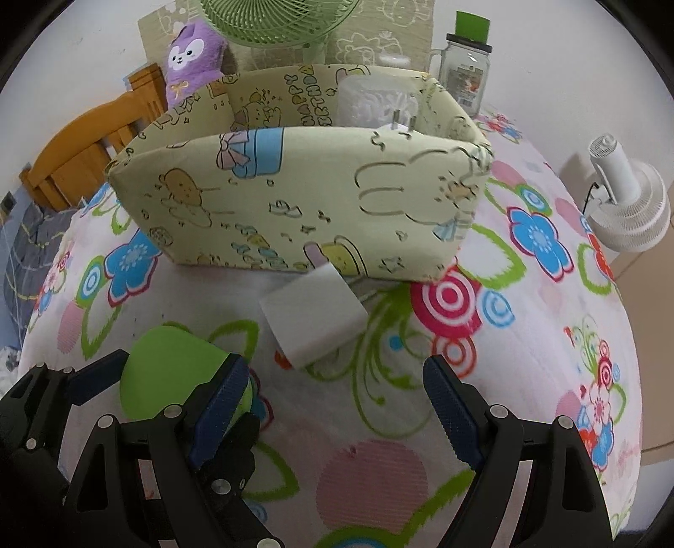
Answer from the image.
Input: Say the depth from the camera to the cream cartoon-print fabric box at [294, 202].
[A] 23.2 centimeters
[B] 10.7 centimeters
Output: B
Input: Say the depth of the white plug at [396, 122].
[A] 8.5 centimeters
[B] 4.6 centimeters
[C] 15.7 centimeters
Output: C
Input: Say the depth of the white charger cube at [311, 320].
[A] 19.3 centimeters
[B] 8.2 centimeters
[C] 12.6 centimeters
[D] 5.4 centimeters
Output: C
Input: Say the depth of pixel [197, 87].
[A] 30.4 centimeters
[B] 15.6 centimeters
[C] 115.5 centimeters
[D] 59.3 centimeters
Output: A
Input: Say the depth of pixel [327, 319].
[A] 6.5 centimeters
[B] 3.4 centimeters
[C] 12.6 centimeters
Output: C
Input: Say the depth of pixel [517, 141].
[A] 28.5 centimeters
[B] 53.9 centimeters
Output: A
